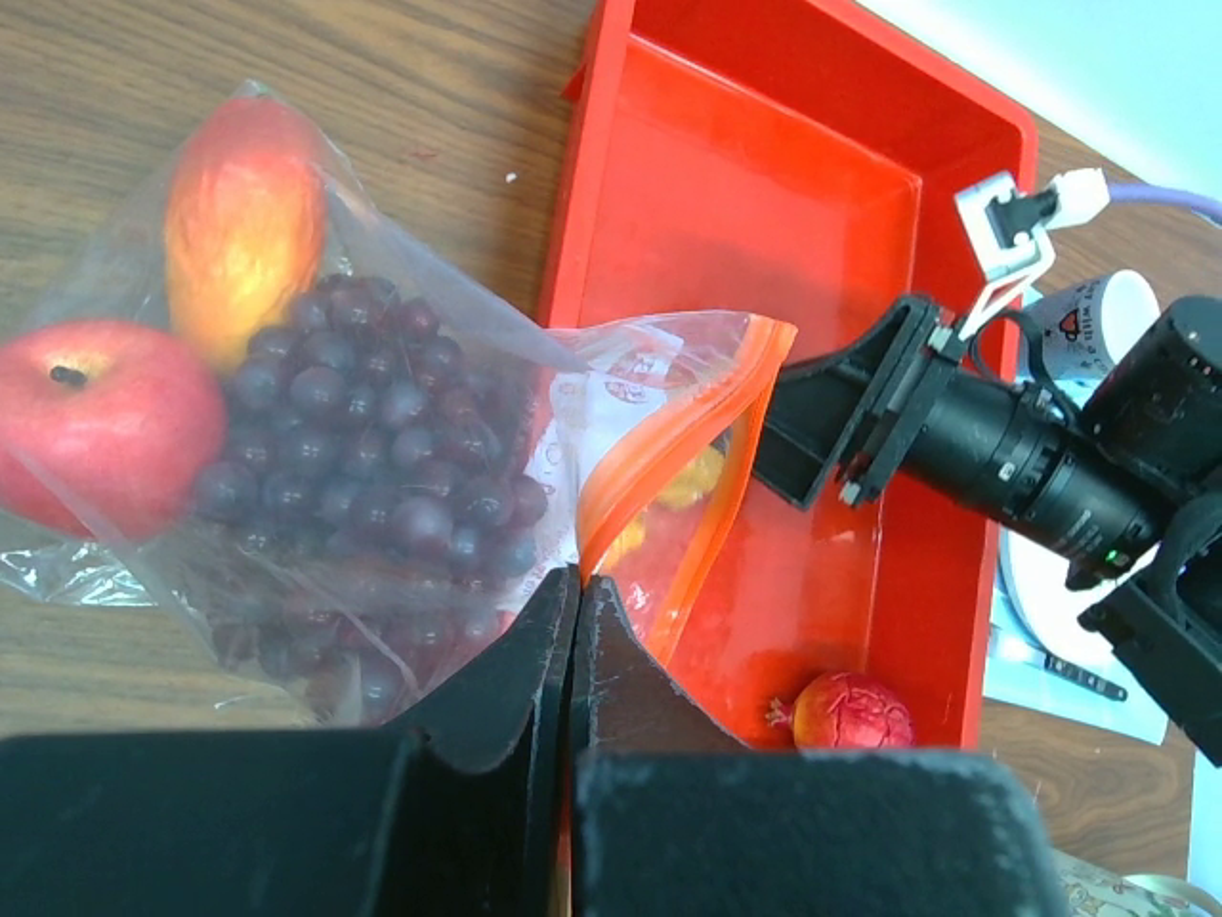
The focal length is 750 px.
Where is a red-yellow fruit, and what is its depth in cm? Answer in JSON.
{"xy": [237, 199], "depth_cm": 27.9}
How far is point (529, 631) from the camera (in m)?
0.109
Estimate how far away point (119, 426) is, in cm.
24.2
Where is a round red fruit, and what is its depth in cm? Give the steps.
Location: (854, 713)
Edge pixels: (768, 712), (907, 709)
Size in the image = sqrt((907 - 768)^2 + (712 - 709)^2) = 139 px
True size ≈ 7.8 cm
Distance = focal length * true size / size in the image = 750 * 7.8 / 139 = 42.1 cm
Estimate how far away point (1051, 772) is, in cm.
56.9
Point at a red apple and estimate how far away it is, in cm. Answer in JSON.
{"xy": [94, 421], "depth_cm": 23.8}
